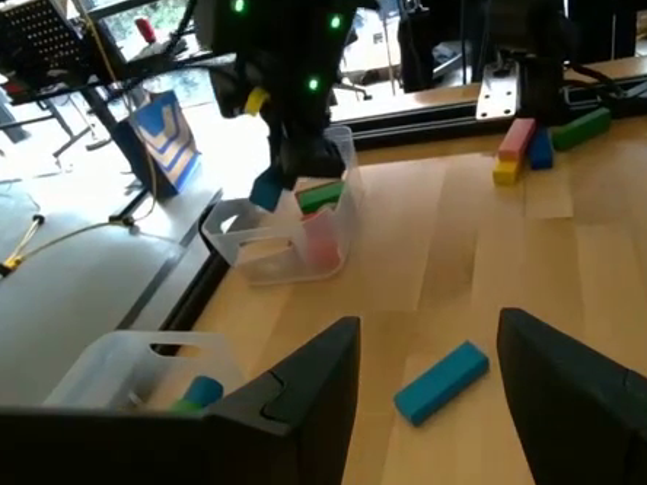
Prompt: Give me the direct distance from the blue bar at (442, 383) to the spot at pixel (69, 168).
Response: About 404 cm

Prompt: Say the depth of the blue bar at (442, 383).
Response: About 34 cm

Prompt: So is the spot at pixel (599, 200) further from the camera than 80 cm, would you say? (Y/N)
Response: N

